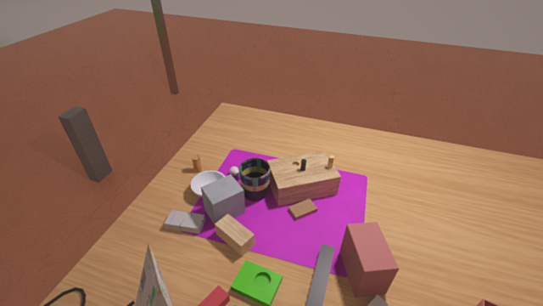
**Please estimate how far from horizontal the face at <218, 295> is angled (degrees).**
0 deg

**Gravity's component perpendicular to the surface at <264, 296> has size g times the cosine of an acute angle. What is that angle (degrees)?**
1 deg

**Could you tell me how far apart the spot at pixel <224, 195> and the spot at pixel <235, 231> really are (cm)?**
8 centimeters

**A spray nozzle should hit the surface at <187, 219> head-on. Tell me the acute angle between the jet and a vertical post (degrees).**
0 deg

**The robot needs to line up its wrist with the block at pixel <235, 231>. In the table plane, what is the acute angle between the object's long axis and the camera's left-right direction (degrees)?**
42 deg

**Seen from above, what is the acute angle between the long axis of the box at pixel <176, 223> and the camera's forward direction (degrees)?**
81 deg

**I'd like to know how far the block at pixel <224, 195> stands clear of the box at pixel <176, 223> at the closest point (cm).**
1 centimeter

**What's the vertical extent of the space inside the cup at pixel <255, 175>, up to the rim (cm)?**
8 centimeters

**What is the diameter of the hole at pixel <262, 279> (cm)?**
3 centimeters

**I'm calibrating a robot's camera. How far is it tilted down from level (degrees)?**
39 deg

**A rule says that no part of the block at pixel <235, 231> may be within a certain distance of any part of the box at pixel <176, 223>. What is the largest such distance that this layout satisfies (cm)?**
4 centimeters

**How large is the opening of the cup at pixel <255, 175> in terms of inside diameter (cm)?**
7 centimeters

